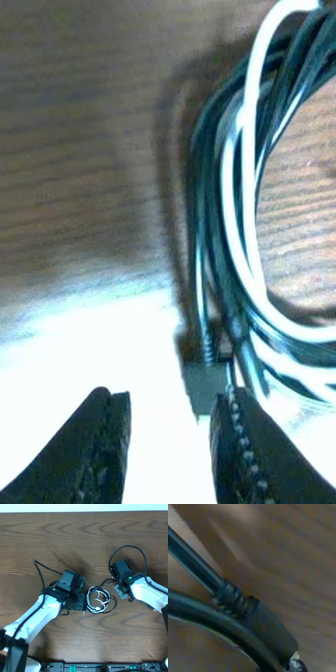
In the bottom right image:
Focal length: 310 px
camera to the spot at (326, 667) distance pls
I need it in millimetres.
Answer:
Roughly 102 millimetres.
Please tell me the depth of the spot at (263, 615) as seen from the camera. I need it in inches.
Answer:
3.5 inches from the camera.
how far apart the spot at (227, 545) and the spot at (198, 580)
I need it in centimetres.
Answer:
It comes to 1.2 centimetres.
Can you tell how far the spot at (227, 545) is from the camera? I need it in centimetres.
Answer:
It's roughly 8.5 centimetres from the lens.
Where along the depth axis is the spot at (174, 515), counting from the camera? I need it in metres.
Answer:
It's about 0.080 metres away.
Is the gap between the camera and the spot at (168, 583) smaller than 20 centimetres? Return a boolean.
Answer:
True
